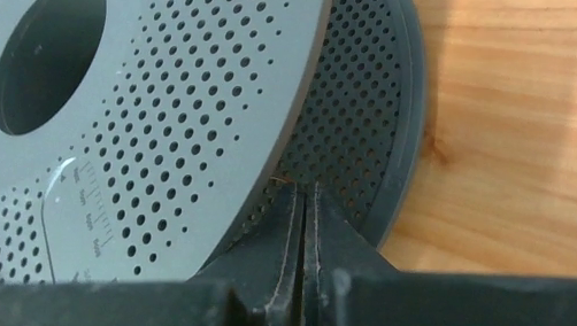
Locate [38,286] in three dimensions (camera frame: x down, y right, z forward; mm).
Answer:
(9, -18, 36)

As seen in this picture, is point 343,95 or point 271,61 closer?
point 271,61

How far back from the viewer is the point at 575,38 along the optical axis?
0.424 ft

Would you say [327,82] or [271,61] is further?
[327,82]

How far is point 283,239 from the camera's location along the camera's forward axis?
9.9cm

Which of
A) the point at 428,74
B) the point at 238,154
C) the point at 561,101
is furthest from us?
the point at 428,74

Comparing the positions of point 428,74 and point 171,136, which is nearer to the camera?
point 171,136

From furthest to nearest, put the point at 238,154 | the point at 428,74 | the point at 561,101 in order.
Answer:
the point at 428,74 → the point at 561,101 → the point at 238,154

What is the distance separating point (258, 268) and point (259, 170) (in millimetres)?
20

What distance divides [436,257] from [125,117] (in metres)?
0.099

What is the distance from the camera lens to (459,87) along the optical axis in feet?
0.495

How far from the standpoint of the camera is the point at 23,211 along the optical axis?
5.18 inches

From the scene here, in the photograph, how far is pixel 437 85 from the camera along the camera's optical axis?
15.6 centimetres

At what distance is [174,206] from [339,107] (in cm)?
8.2

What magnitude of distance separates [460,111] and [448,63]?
0.016m

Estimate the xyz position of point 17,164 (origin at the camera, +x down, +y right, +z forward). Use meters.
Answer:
(0.000, -0.076, 0.140)

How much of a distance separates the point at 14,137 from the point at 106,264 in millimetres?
61

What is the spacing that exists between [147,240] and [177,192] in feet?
0.042

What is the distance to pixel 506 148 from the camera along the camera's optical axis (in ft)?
0.457

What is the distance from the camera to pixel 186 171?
105mm

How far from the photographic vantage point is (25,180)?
13.5 centimetres

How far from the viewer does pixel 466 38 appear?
0.494 ft

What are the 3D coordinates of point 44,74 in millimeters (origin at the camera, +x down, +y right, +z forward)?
(-30, -83, 168)
